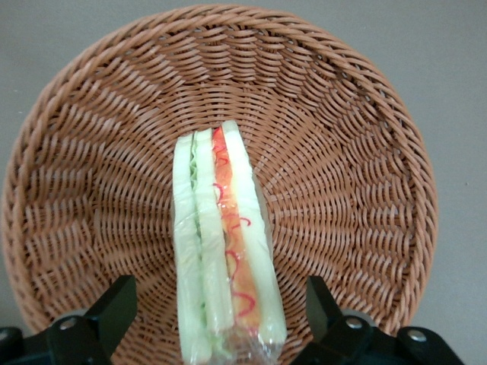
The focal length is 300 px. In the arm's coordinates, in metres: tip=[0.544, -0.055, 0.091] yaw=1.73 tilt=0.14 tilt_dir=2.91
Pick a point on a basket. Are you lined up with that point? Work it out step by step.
Basket: pixel (342, 152)
Going straight down, the gripper lands at: (223, 280)
Gap right in the picture: about 0.096 m
Gap up in the picture: about 0.077 m
Picture right, in the arm's axes = (cos(yaw), sin(yaw)) = (cos(1.73), sin(1.73)) = (-0.159, 0.987)
Picture up, in the arm's axes = (-sin(yaw), cos(yaw)) = (-0.987, -0.159)
Move = gap right * picture right + gap up * picture up = 0.096 * (-0.159, 0.987) + 0.077 * (-0.987, -0.159) = (-0.091, 0.083) m
New position = tip + move = (0.544, -0.055) + (-0.091, 0.083) = (0.453, 0.028) m
Distance to move = sqrt((-0.091)^2 + 0.083^2) = 0.123 m
Lined up (within 0.02 m)? 0.123 >= 0.02, so no
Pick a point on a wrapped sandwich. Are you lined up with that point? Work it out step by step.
Wrapped sandwich: pixel (224, 242)
Going straight down, the gripper lands at: (223, 280)
Gap right in the picture: about 0.001 m
Gap up in the picture: about 0.024 m
Picture right, in the arm's axes = (cos(yaw), sin(yaw)) = (cos(1.73), sin(1.73)) = (-0.159, 0.987)
Picture up, in the arm's axes = (-sin(yaw), cos(yaw)) = (-0.987, -0.159)
Move = gap right * picture right + gap up * picture up = 0.001 * (-0.159, 0.987) + 0.024 * (-0.987, -0.159) = (-0.024, -0.003) m
New position = tip + move = (0.544, -0.055) + (-0.024, -0.003) = (0.520, -0.058) m
Distance to move = sqrt((-0.024)^2 + (-0.003)^2) = 0.024 m
Lined up (within 0.02 m)? 0.024 >= 0.02, so no
